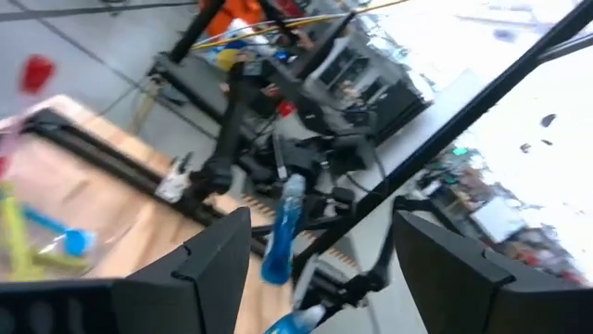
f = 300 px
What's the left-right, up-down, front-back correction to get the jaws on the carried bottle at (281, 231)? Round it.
2 in to the left, 8 in down and 13 in forward from the fingertips.
